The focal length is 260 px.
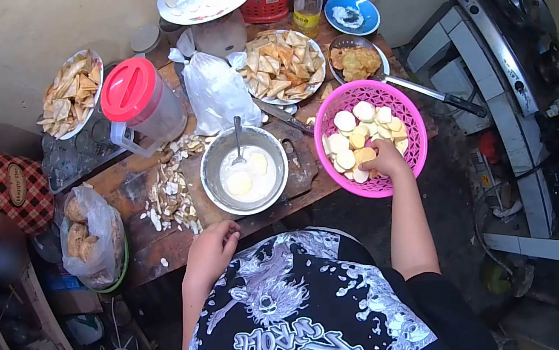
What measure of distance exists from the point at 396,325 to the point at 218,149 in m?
0.472

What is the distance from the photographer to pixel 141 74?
41.9cm

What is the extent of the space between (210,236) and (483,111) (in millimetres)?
665

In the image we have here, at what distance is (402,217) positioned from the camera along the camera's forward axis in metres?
0.432

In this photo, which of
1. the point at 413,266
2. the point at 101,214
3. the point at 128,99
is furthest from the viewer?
the point at 101,214

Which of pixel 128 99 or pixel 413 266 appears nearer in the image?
pixel 413 266

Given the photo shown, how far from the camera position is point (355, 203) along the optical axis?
1.370m

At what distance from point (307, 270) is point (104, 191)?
62.9cm

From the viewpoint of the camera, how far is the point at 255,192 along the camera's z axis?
1.915 ft

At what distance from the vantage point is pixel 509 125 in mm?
882

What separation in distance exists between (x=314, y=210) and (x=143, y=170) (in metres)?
0.942

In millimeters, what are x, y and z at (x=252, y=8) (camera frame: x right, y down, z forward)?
(-87, -443, 601)

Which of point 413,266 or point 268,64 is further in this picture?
point 268,64

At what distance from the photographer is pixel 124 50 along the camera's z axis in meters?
0.633

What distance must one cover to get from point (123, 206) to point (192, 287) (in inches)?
15.07

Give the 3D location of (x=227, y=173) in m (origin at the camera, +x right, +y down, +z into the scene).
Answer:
(-0.117, -0.002, 0.586)

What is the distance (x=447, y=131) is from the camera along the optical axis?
54.91 inches

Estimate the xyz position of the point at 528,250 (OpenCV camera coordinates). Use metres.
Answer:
(1.480, 0.488, 0.997)

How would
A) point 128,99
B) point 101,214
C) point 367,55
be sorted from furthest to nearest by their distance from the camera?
point 367,55, point 101,214, point 128,99

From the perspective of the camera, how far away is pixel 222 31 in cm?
52.3

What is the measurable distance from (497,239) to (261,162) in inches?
68.13

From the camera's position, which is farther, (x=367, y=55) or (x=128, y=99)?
(x=367, y=55)

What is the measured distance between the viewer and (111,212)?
496 mm
